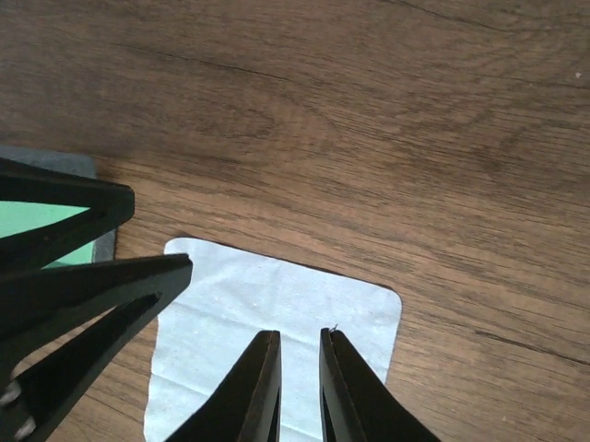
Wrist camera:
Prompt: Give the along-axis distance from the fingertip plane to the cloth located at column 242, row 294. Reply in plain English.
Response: For the fingertips to be even with the cloth located at column 242, row 294, the arm must advance 9.2cm.

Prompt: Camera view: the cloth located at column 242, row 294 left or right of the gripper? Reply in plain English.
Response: Relative to the end effector, the cloth located at column 242, row 294 falls on the left.

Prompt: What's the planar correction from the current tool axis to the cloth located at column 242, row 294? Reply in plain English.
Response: Aligning the claw with the cloth located at column 242, row 294 in gripper coordinates takes 3.1cm left and 5.0cm down.

